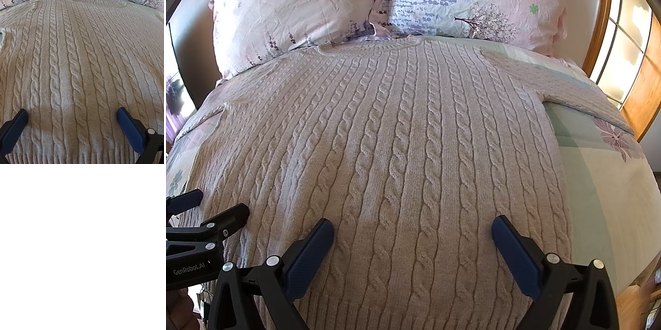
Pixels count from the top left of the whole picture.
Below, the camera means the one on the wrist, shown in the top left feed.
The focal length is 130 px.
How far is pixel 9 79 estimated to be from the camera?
11.8 centimetres

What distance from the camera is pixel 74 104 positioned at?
0.352 ft

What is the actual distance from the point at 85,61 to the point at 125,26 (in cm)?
12.1

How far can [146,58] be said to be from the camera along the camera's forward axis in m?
0.148

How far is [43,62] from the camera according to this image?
13.1 centimetres

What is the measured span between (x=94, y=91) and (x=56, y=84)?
0.123ft

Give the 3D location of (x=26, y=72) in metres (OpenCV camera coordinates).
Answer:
(-0.060, -0.010, 0.122)

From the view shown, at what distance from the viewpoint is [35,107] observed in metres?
0.104

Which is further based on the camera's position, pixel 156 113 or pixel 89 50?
pixel 89 50

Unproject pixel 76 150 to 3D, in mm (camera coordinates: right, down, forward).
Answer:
(-4, 57, 90)

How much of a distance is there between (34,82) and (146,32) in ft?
0.687

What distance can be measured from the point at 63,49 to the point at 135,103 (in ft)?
0.341

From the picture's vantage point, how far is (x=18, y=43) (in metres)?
0.150

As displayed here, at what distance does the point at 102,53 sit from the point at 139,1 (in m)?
0.365

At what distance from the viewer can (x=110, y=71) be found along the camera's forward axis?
12.9cm

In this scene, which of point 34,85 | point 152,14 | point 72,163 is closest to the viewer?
point 72,163

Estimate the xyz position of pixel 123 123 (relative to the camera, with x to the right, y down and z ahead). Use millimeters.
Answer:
(35, 34, 92)

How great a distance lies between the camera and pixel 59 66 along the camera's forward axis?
127 mm

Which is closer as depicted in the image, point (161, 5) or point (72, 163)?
point (72, 163)

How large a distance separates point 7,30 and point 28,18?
5.0 centimetres

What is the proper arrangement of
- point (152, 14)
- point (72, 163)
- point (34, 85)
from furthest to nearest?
point (152, 14), point (34, 85), point (72, 163)

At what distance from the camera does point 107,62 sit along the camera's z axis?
136 mm

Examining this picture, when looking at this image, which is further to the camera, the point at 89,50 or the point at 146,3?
the point at 146,3
